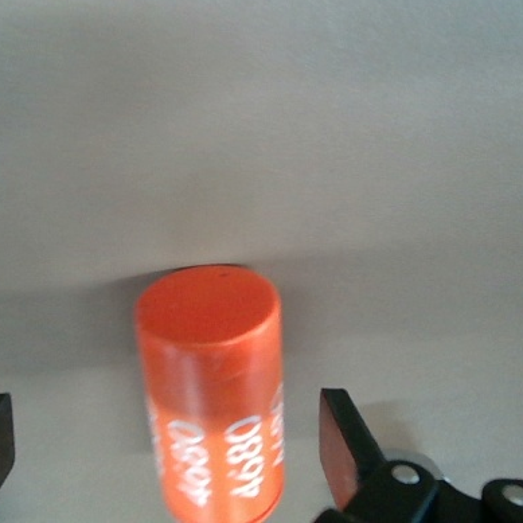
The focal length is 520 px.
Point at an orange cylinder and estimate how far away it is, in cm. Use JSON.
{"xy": [207, 320], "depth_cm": 15.9}
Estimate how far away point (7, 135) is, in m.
0.163
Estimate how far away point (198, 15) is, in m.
0.152
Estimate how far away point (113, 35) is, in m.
0.153
